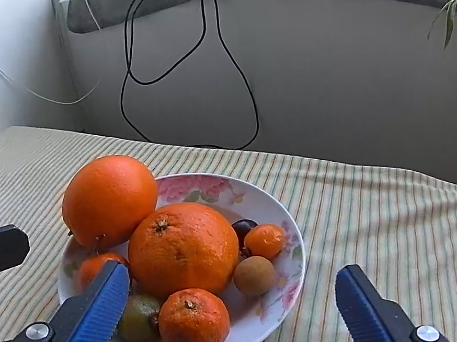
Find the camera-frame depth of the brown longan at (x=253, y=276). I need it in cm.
18.9cm
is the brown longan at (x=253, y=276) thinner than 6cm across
yes
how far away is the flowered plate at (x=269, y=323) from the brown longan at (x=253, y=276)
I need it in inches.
1.2in
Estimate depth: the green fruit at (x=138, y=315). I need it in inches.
6.6in
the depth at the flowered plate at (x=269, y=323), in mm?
169mm
